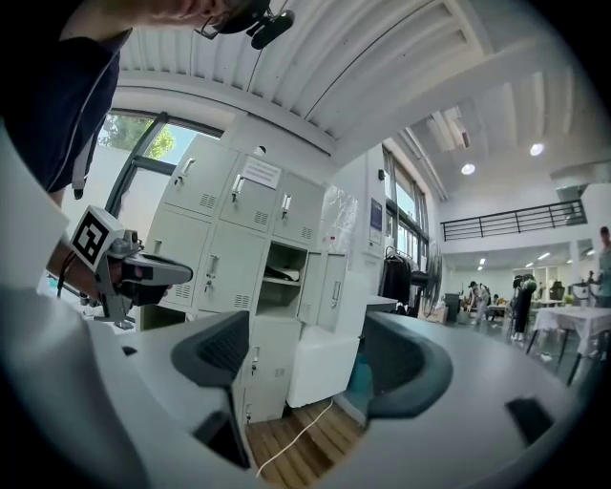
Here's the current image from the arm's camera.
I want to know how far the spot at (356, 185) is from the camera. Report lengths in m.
1.875 m
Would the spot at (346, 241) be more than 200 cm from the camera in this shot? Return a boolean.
False
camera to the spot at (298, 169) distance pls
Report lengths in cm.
143.6 cm
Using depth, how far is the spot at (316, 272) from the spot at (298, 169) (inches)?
44.9 in
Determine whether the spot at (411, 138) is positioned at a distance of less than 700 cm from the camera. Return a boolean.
True
